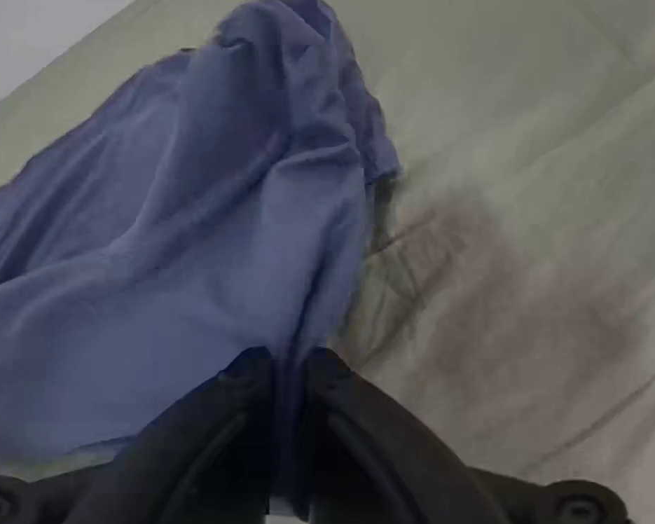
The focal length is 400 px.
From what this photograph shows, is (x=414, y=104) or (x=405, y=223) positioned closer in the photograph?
(x=405, y=223)

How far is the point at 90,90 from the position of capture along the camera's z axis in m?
0.45

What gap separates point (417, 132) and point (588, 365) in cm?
14.8

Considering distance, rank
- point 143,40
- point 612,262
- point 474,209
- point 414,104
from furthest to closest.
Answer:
point 143,40 → point 414,104 → point 474,209 → point 612,262

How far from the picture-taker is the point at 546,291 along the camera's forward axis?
154 mm

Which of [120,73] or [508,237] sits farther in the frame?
[120,73]

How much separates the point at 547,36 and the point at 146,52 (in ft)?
1.53

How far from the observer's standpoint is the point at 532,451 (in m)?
0.13

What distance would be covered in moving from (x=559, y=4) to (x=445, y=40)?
93 mm

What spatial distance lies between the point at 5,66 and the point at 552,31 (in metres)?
1.24

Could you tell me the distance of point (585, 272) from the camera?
0.15 meters

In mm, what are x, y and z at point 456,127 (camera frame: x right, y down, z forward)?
(73, -72, 204)

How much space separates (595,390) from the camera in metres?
0.13

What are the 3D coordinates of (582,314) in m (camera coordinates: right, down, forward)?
(0.105, 0.026, 0.145)

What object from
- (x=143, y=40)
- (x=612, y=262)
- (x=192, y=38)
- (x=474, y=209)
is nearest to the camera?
(x=612, y=262)

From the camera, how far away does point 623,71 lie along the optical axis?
17.3cm

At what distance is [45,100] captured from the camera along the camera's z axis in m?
0.53

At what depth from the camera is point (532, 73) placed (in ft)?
0.65

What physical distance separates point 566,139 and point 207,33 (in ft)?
1.27

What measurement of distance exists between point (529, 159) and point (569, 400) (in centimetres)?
11.4

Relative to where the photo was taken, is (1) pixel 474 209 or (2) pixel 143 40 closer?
(1) pixel 474 209

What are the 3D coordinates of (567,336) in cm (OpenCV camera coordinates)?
(9.7, 3.4, 14.4)

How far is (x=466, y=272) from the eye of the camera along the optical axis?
171mm
